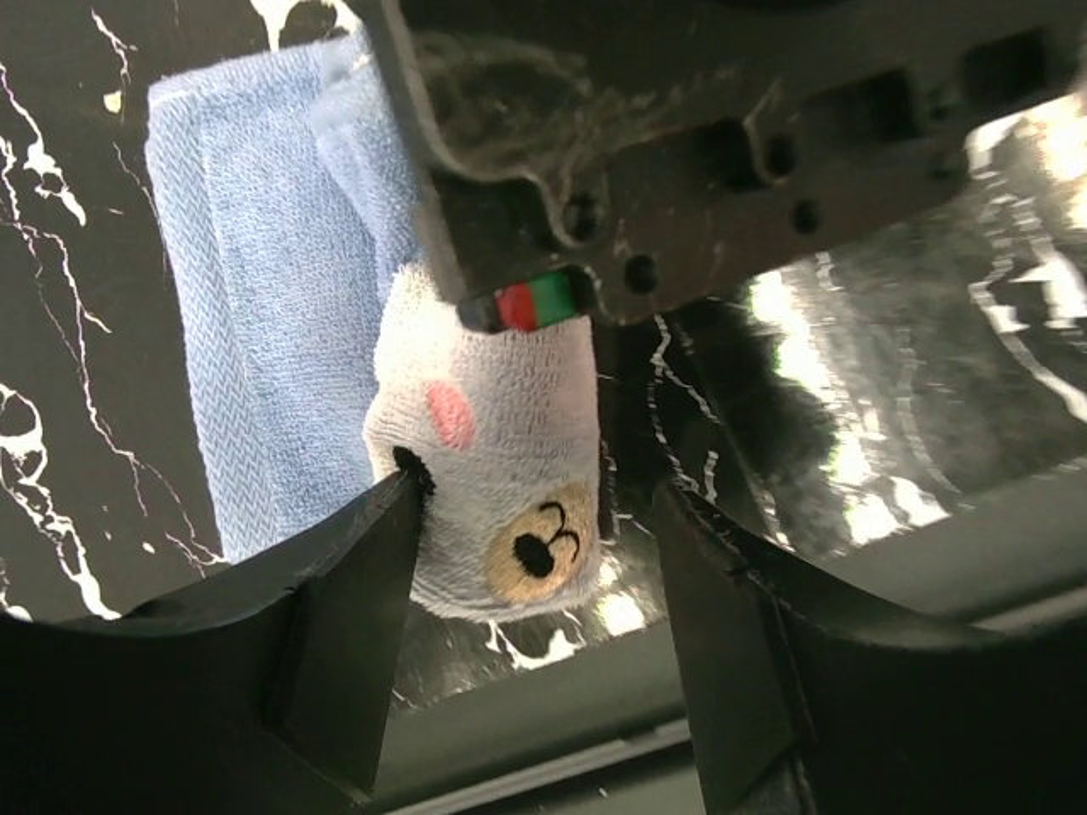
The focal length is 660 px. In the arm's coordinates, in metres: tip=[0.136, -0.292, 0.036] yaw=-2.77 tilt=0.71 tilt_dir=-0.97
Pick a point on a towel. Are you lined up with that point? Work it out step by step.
Towel: pixel (333, 372)
Where the gripper would land, going straight down: (537, 499)
Offset right in the picture ~ -0.055 m
Offset up in the picture ~ 0.026 m
Picture right, in the arm's axes = (cos(yaw), sin(yaw)) = (cos(-2.77), sin(-2.77)) = (-0.932, -0.363)
Picture up, in the arm's axes = (-sin(yaw), cos(yaw)) = (0.363, -0.932)
Move = offset right * picture right + offset up * picture up = -0.055 * (-0.932, -0.363) + 0.026 * (0.363, -0.932) = (0.061, -0.004) m
Target = tip + move = (0.136, -0.292) + (0.061, -0.004) = (0.197, -0.296) m
Distance to move = sqrt(0.061**2 + (-0.004)**2) = 0.061 m
Lined up (within 0.02 m)? 0.061 >= 0.02, so no
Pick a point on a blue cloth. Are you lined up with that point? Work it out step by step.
Blue cloth: pixel (284, 187)
Where the gripper would land, going straight down: (537, 499)
Offset right in the picture ~ -0.066 m
Offset up in the picture ~ 0.071 m
Picture right, in the arm's axes = (cos(yaw), sin(yaw)) = (cos(-2.77), sin(-2.77)) = (-0.932, -0.363)
Picture up, in the arm's axes = (-sin(yaw), cos(yaw)) = (0.363, -0.932)
Move = offset right * picture right + offset up * picture up = -0.066 * (-0.932, -0.363) + 0.071 * (0.363, -0.932) = (0.087, -0.042) m
Target = tip + move = (0.136, -0.292) + (0.087, -0.042) = (0.223, -0.334) m
Distance to move = sqrt(0.087**2 + (-0.042)**2) = 0.097 m
Lined up (within 0.02 m)? 0.097 >= 0.02, so no
